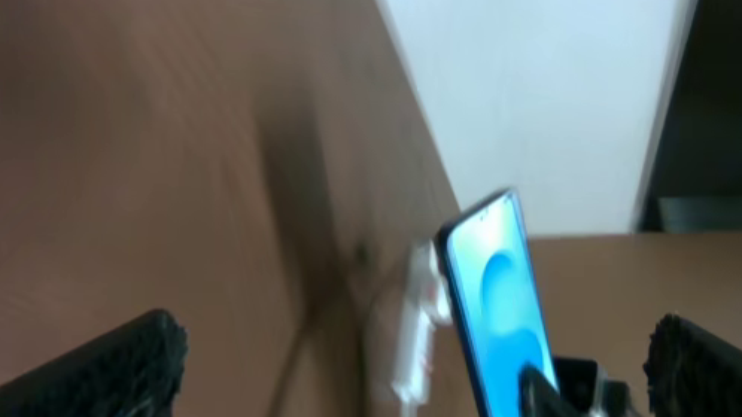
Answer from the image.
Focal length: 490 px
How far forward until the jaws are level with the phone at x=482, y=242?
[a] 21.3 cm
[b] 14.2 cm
[b] 14.2 cm
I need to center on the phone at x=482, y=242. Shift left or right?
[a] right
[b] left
[a] right
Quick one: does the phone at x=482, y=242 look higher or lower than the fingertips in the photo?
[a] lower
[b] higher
[b] higher
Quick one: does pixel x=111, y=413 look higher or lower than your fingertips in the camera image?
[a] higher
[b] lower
[b] lower
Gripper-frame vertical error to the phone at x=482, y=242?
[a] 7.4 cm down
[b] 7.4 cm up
[a] 7.4 cm down
